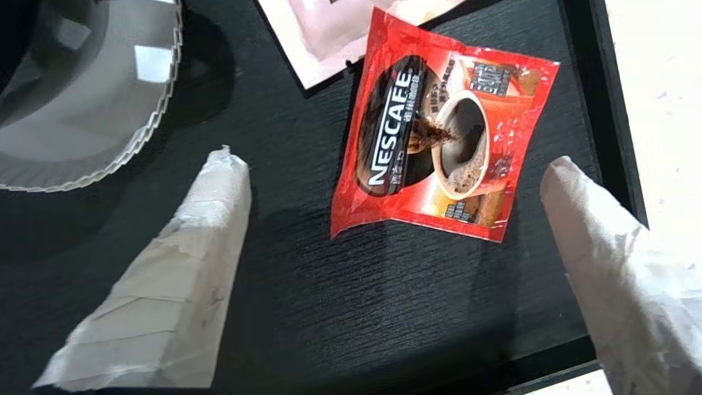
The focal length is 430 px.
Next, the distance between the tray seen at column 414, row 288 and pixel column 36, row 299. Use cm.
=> 12.6 cm
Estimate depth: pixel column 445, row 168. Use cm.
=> 14.2 cm
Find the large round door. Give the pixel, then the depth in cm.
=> I can't see the large round door here.
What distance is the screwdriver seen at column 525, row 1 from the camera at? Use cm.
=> I don't see the screwdriver anywhere in the frame.
